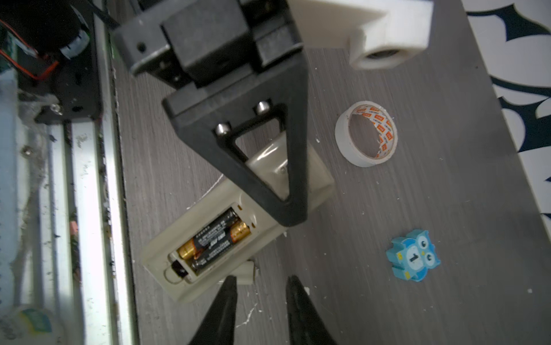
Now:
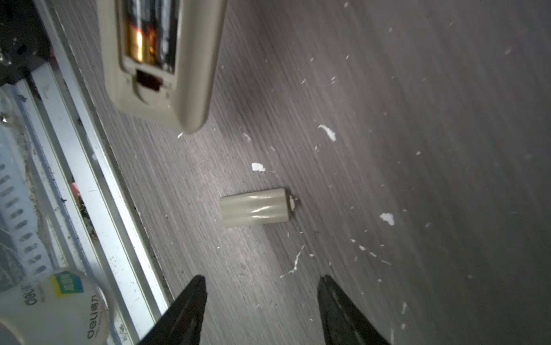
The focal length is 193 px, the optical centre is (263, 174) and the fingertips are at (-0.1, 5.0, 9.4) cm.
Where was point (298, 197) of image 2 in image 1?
[259, 268]
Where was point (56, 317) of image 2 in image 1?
out of view
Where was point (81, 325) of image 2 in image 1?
out of view
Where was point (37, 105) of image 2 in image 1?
[65, 149]
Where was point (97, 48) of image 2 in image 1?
[142, 128]
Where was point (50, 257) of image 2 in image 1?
[15, 291]
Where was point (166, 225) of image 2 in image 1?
[156, 275]
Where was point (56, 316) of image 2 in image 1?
out of view
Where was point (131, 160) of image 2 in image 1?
[141, 216]
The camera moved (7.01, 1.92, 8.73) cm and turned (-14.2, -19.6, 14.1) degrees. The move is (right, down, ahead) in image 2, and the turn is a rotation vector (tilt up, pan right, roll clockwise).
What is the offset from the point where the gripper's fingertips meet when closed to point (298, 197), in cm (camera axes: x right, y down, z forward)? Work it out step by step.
Match in image 1: (259, 268)
Lens distortion: small
Without the rotation = (259, 268) rotated by (14.2, 19.6, -14.1) degrees = (342, 209)
Parallax in x = 342 - 298 = 44 px
Pixels from centre = 342 - 263 = 79 px
Depth = (focal length * move right - pixels from centre * move ahead) / parallax = (193 * 7.01 - 79 * 8.73) / 44 = (1352.93 - 689.67) / 44 = 663.26 / 44 = 15.1 cm
Right of the camera = (x - centre x) * depth / focal length = (298 - 263) * 15.1 / 193 = 2.7 cm
Down from the camera = (y - centre y) * depth / focal length = (197 - 174) * 15.1 / 193 = 1.8 cm
From the fingertips = (right, down, depth) - fingertips = (2.7, 1.8, 15.1) - (-0.1, 5.0, 9.4) = (2.8, -3.2, 5.7) cm
Between the fingers? no
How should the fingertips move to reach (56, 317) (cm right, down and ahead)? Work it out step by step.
Match in image 1: out of view, so can't triangulate
Depth: about 14.5 cm
Right of the camera: about -15.6 cm
Down from the camera: about 10.1 cm
From the fingertips = (right, down, depth) - fingertips = (-15.6, 10.1, 14.5) - (-0.1, 5.0, 9.4) = (-15.5, 5.1, 5.1) cm
Between the fingers? no
